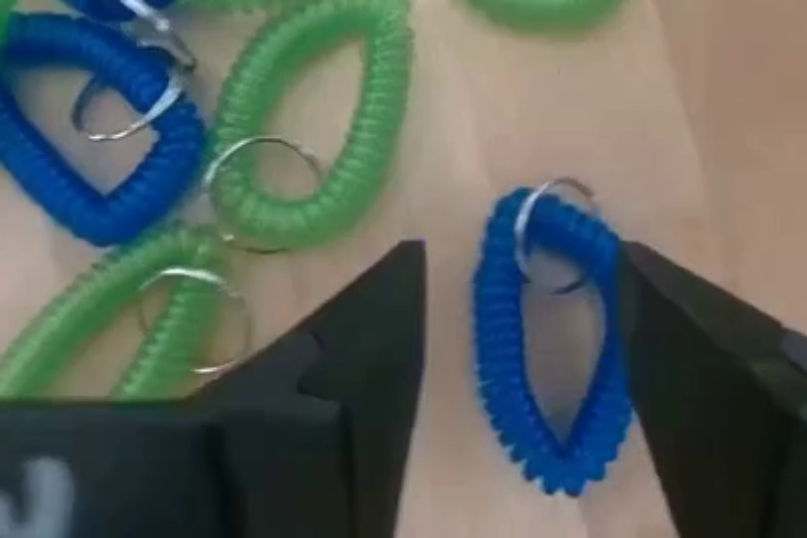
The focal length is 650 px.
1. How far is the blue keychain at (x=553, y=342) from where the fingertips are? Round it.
approx. 4 cm
